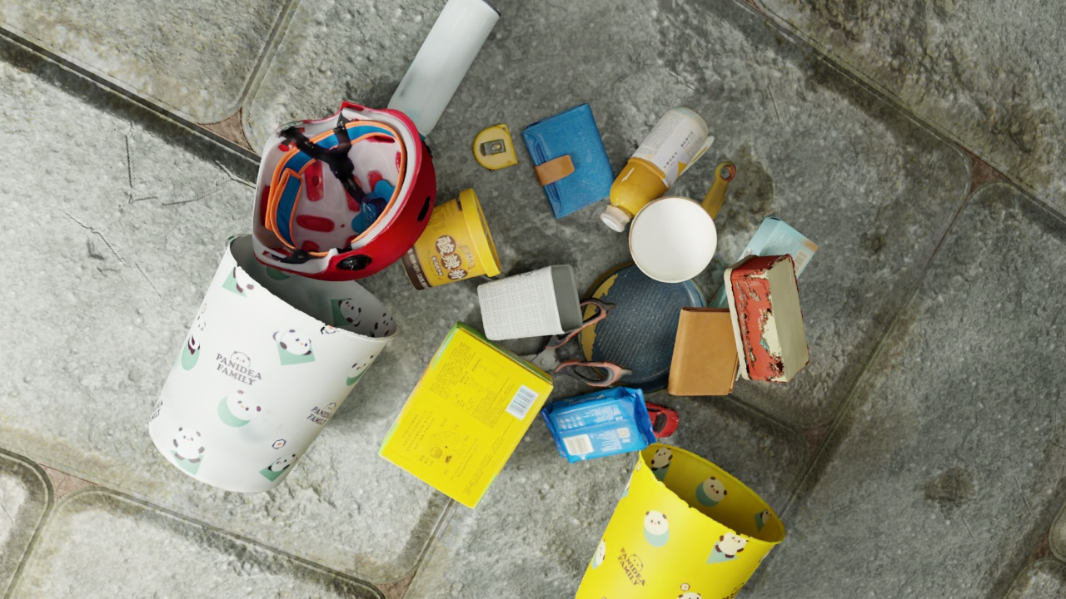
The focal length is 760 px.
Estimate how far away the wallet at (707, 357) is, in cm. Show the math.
Edges: (703, 307), (703, 396)
Actual span: about 12.7 cm
Span in the image = 396 - 307 = 89 px
Depth = focal length * actual span / span in the image = 760 * 12.7 / 89 = 108.4 cm
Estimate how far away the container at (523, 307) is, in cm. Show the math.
Edges: (481, 313), (578, 296)
Actual span: about 13.4 cm
Span in the image = sqrt((578 - 481)^2 + (313 - 296)^2) = 98 px
Depth = focal length * actual span / span in the image = 760 * 13.4 / 98 = 103.9 cm
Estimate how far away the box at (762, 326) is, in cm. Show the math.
Edges: (756, 255), (777, 382)
Actual span: about 17.7 cm
Span in the image = sqrt((777 - 756)^2 + (382 - 255)^2) = 129 px
Depth = focal length * actual span / span in the image = 760 * 17.7 / 129 = 104.3 cm
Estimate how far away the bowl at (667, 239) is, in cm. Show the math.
Edges: (628, 239), (717, 239)
Actual span: about 11.8 cm
Span in the image = 717 - 628 = 89 px
Depth = focal length * actual span / span in the image = 760 * 11.8 / 89 = 100.8 cm
